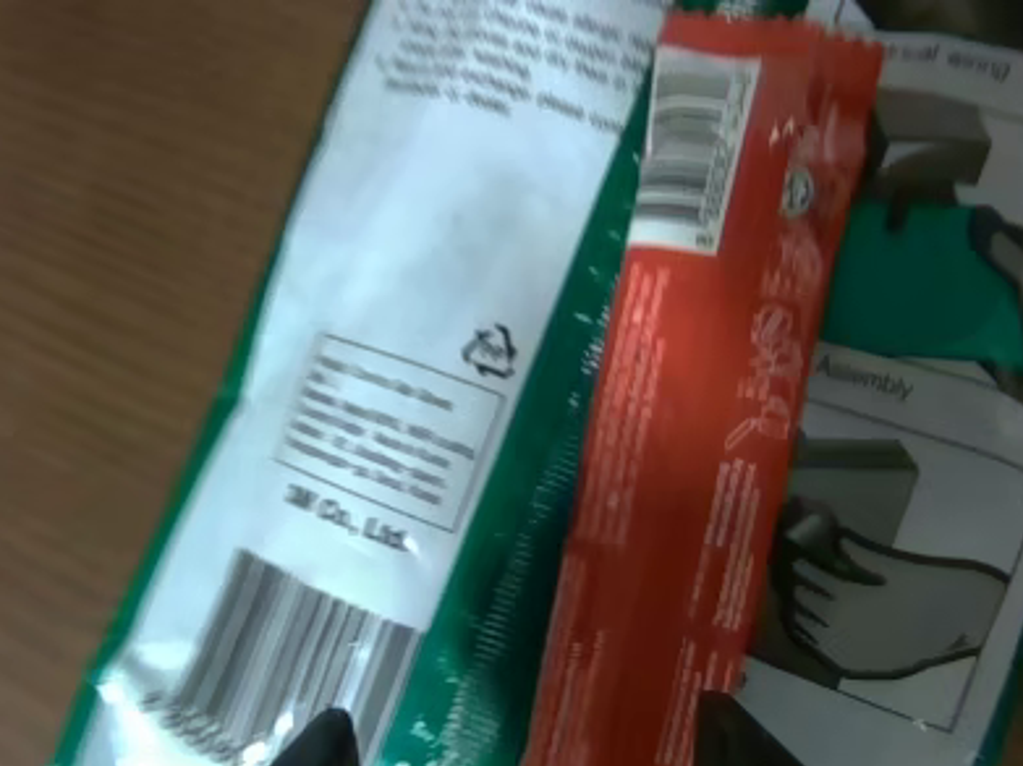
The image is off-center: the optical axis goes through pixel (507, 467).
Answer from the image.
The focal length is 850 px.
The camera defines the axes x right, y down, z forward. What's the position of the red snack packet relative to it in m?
(0.038, -0.055, 0.125)
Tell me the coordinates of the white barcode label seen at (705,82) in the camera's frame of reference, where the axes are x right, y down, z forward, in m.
(0.030, -0.058, 0.127)
